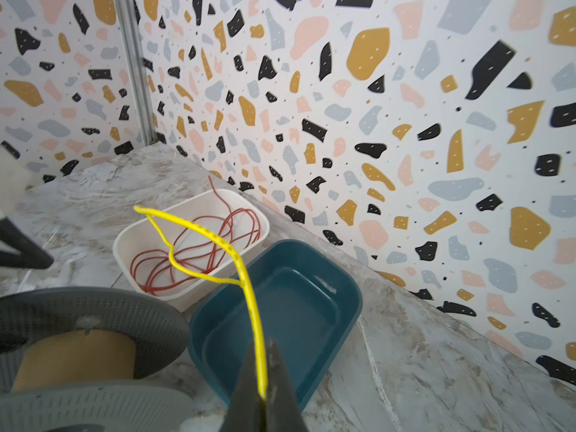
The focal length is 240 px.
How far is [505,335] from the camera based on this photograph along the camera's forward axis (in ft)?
1.503

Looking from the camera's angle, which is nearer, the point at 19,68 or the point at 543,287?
the point at 543,287

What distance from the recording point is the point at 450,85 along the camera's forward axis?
1.133 ft

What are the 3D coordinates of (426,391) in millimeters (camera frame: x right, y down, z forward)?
(192, 231, 367)

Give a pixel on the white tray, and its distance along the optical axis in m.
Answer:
(120, 239), 0.361 m

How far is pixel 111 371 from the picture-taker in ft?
0.635

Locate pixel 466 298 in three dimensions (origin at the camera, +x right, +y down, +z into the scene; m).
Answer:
(0.309, 0.136, 0.465)

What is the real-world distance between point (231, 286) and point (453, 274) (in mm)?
384

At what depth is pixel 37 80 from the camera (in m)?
0.467

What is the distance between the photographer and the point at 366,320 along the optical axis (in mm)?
426

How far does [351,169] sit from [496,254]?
0.248 m

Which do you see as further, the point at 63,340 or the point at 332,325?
the point at 332,325

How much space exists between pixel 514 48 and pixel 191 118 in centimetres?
60.4

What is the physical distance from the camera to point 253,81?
1.578 feet

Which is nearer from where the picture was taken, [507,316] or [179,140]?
[507,316]

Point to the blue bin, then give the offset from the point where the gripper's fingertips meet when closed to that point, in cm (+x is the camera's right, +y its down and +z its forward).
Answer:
(353, 296), offset (10.9, 6.6, 29.4)

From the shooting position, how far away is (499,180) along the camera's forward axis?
367 mm

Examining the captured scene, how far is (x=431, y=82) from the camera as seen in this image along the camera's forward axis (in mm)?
352

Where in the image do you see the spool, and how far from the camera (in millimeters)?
(72,359), 179 millimeters

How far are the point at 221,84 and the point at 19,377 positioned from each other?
0.532 meters

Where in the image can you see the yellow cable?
(221,242)
